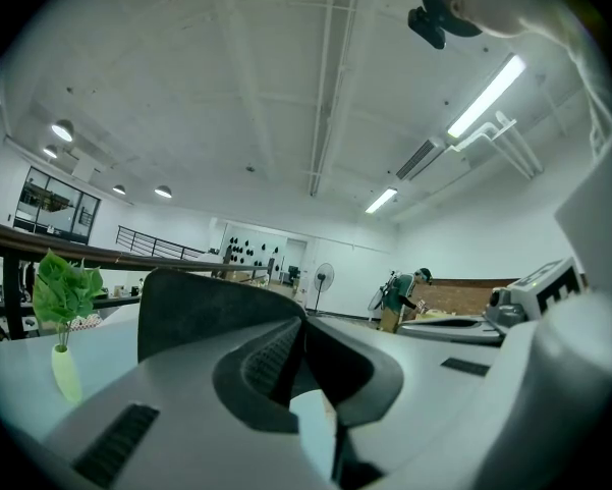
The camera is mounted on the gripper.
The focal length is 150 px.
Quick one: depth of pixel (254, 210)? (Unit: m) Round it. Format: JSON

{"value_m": 4.2}

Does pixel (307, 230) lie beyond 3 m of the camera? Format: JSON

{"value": true}

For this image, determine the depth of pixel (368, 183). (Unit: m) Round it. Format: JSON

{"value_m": 3.5}

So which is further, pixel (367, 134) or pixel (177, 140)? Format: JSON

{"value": "pixel (177, 140)"}

